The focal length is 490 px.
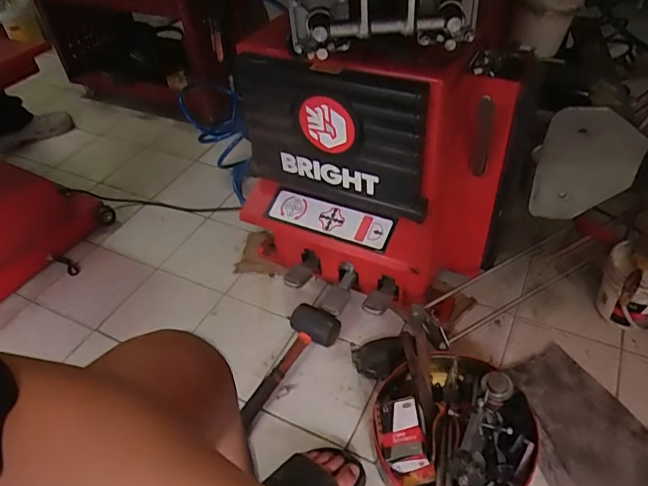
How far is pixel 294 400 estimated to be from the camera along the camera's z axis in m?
0.908

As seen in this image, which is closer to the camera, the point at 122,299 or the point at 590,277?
the point at 590,277

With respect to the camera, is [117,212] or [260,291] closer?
[260,291]

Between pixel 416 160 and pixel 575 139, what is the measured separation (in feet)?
0.994

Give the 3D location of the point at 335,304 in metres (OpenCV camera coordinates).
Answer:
(0.025, 0.130, 1.035)

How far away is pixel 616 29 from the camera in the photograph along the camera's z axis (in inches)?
45.43

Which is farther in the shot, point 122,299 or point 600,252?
point 122,299

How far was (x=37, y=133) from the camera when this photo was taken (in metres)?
1.688

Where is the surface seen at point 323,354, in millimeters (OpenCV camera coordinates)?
(-1, 220, 968)

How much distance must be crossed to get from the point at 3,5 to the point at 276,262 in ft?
6.827

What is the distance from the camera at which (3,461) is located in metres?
0.276

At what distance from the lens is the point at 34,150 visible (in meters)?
1.748

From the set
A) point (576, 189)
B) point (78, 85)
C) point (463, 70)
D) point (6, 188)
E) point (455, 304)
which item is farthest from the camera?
point (78, 85)

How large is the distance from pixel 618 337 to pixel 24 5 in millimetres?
2460

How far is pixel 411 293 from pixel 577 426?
0.368m

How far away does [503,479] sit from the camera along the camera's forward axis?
733 mm

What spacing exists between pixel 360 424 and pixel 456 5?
0.681 m

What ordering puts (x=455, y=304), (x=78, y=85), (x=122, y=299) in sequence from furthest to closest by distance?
(x=78, y=85) → (x=122, y=299) → (x=455, y=304)

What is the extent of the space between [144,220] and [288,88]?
0.676 m

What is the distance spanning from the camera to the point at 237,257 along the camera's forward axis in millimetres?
1165

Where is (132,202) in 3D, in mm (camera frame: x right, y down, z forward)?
(-523, -110, 1351)

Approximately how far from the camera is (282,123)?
0.855m

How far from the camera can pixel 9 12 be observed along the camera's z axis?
7.322ft
